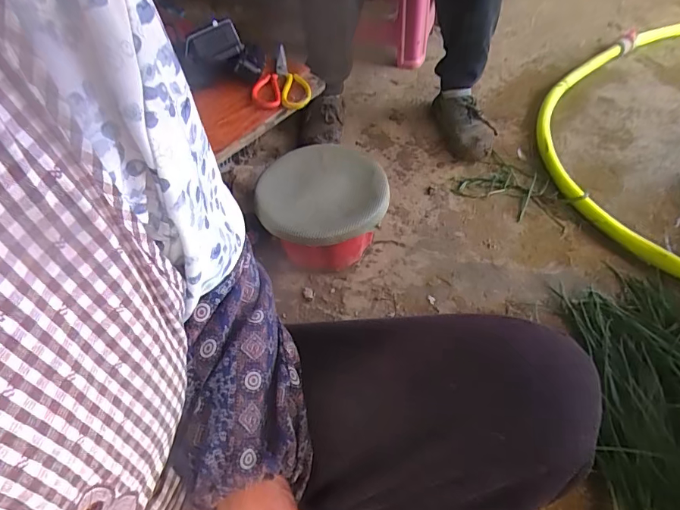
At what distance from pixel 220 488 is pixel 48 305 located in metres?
0.17

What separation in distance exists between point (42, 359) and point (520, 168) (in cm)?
104.0

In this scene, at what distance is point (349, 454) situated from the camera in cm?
29.1

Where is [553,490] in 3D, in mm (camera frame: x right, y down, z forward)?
(121, 135, 253)

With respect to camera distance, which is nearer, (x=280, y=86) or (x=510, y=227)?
(x=280, y=86)

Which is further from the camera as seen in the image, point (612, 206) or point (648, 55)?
point (648, 55)

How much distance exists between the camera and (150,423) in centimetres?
21.9

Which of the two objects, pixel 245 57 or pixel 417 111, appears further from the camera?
pixel 417 111

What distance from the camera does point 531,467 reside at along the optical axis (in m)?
0.25

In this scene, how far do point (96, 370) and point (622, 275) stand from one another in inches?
35.93

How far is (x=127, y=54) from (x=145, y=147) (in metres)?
0.04

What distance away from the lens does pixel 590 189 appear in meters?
0.96

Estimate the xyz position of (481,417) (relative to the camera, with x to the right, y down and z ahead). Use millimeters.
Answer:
(82, 94, 257)

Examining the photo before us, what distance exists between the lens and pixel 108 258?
182 millimetres

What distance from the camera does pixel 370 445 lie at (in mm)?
284

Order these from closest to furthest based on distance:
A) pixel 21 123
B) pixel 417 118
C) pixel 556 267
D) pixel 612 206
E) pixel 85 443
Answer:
pixel 21 123, pixel 85 443, pixel 556 267, pixel 612 206, pixel 417 118

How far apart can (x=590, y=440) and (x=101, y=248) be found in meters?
0.27

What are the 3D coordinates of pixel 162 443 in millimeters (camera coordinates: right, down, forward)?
(-98, 105, 239)

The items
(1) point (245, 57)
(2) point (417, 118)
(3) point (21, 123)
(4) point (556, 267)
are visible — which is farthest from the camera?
(2) point (417, 118)

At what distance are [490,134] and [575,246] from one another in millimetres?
313

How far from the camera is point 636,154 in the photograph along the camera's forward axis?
105.1 cm

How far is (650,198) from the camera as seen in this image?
0.96 meters

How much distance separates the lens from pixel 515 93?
122.0cm
